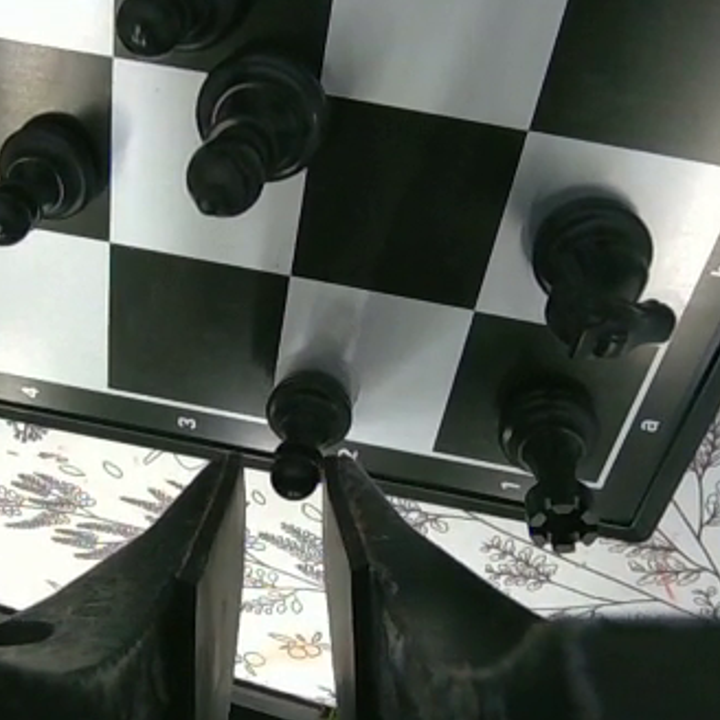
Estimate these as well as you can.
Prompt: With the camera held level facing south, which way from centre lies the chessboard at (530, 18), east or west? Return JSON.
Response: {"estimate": "west"}

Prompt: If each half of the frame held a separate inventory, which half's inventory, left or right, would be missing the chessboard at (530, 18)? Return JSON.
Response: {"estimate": "left"}

